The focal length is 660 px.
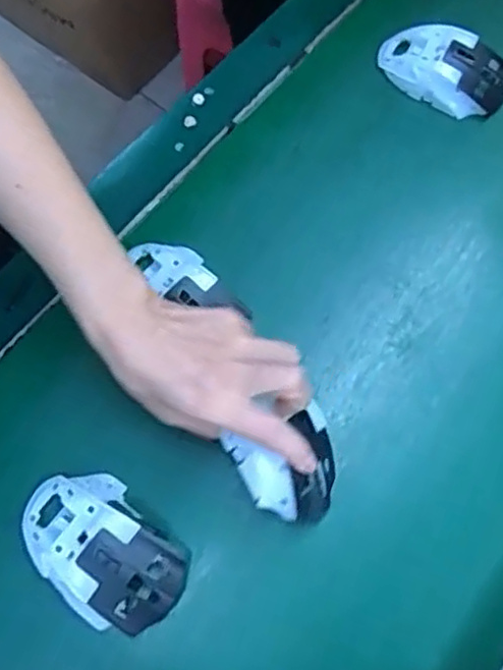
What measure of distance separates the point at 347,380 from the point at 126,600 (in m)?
0.200

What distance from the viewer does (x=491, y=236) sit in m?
0.514

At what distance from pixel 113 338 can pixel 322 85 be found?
12.07 inches

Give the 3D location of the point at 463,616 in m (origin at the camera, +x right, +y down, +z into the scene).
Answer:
(0.146, 0.185, 0.458)

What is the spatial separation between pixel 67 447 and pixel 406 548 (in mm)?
264

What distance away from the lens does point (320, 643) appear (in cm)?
47.4

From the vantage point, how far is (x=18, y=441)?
1.785 feet

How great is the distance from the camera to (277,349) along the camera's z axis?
16.58 inches

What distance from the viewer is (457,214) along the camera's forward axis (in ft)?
1.714

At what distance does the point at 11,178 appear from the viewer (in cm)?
37.3

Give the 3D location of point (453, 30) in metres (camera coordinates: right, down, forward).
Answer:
(0.177, -0.267, 0.524)

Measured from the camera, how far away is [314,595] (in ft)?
1.597

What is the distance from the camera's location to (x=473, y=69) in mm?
519

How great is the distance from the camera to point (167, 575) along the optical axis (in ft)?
1.500

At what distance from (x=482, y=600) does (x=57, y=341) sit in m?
0.357

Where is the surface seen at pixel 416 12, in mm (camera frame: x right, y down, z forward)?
(161, -313, 583)

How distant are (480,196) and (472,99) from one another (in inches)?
3.35

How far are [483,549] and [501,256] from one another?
0.218 metres
